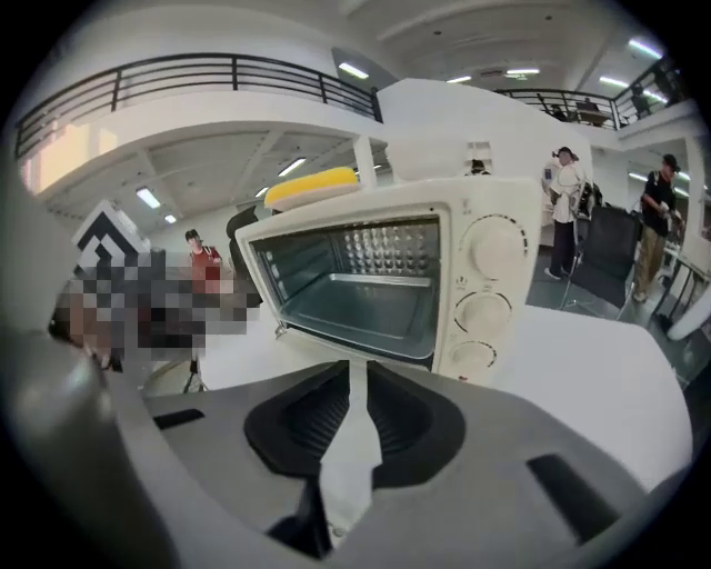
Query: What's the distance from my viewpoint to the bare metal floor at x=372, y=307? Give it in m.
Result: 0.325 meters
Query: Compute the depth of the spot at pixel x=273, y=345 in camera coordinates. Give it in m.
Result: 0.365 meters
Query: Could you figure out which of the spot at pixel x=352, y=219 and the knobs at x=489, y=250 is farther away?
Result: The spot at pixel x=352, y=219
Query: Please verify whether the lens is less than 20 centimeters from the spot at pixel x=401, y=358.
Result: No
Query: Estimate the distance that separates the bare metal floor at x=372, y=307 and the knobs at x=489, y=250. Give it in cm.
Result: 24.2 centimeters
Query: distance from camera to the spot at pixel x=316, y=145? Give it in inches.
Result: 118.7 inches
